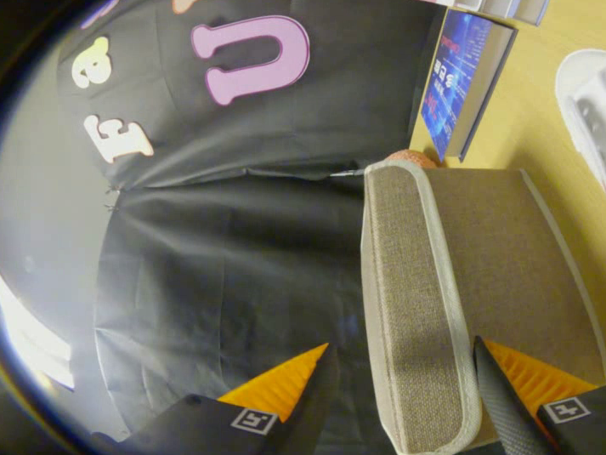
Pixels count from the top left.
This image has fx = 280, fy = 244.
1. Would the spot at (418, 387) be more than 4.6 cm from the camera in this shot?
yes
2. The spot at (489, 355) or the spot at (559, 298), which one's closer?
the spot at (489, 355)
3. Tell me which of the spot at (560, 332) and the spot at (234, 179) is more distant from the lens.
the spot at (234, 179)
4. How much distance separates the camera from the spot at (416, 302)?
13.8 cm
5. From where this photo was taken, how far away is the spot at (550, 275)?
14.9 cm
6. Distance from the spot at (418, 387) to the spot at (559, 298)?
14.1 cm
